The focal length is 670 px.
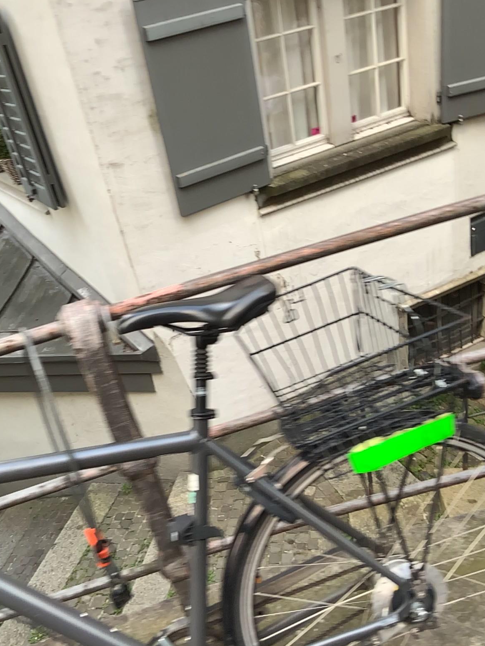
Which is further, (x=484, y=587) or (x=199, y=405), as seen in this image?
(x=484, y=587)

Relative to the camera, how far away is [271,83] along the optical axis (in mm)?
4379

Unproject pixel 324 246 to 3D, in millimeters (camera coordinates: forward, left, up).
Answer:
(1140, -139, 130)

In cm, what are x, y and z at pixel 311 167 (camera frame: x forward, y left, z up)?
(449, -46, 103)

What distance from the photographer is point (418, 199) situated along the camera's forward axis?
465cm

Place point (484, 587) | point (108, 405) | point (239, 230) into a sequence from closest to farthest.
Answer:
point (108, 405), point (484, 587), point (239, 230)

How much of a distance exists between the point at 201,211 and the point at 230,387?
1244 millimetres

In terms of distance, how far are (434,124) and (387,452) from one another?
4.12m

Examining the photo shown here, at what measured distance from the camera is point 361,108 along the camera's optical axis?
4808 millimetres

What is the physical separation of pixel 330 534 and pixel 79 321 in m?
0.60

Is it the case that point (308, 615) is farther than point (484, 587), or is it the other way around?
point (484, 587)

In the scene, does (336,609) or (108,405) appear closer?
(108,405)

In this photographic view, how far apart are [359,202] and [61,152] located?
200 centimetres

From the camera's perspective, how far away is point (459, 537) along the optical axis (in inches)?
69.8

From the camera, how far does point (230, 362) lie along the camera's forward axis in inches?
184

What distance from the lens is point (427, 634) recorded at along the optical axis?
5.05ft

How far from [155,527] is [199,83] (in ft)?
9.90

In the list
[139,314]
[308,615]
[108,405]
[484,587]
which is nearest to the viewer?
[139,314]

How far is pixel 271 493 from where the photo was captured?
1.20 metres

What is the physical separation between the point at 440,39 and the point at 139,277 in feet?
8.33

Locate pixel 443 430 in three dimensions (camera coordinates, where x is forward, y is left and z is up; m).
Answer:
(1.06, -0.32, -0.17)

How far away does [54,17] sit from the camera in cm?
342

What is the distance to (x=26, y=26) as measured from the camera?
3789 mm
